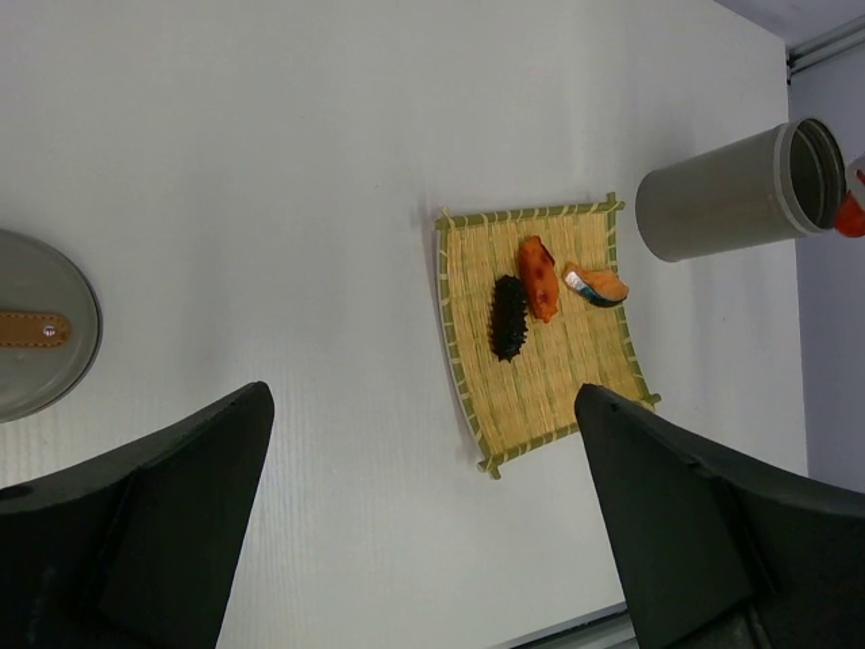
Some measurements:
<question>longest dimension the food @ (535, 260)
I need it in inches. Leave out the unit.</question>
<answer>3.0</answer>
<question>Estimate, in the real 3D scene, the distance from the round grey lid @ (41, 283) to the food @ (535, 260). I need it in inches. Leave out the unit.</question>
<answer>14.0</answer>
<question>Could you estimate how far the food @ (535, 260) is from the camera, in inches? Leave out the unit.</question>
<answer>18.2</answer>
